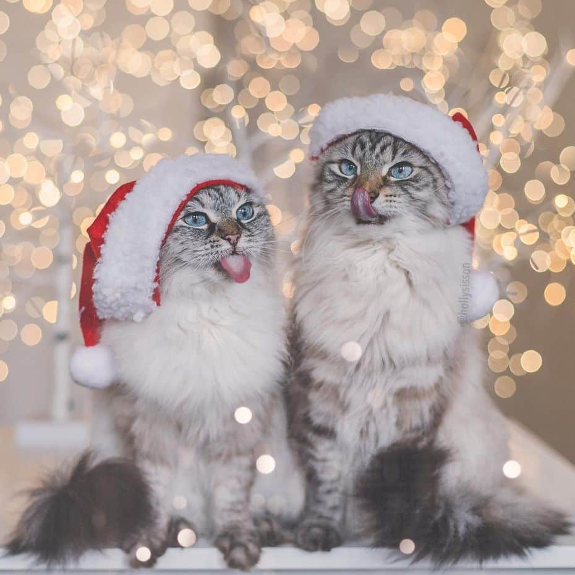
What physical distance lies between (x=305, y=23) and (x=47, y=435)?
1391 millimetres

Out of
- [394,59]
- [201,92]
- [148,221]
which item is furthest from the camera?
[201,92]

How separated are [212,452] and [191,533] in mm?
88

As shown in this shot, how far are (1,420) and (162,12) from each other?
1.22m

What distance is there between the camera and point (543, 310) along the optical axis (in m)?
2.49

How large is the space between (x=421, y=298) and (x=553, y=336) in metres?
1.87

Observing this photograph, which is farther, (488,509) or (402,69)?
(402,69)

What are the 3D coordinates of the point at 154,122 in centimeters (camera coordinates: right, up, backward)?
(-37, 46, -209)

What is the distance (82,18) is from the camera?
66.5 inches

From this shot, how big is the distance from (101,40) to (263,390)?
1087 millimetres

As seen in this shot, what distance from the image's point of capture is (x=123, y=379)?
0.81 meters

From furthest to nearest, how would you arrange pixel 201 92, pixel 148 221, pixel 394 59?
1. pixel 201 92
2. pixel 394 59
3. pixel 148 221

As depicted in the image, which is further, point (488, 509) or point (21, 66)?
point (21, 66)

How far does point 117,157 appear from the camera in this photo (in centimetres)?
163

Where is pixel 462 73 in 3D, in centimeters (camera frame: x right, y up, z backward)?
(49, 60, -210)

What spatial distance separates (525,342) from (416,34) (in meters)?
1.14

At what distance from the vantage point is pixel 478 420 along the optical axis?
2.85ft

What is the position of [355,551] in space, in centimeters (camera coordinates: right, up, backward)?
(7, -28, -80)

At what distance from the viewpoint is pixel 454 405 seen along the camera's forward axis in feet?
2.76

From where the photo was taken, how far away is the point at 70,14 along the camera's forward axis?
162 cm

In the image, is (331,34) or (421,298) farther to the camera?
(331,34)

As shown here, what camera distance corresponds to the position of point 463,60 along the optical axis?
6.57 ft

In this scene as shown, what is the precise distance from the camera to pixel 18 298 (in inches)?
78.2
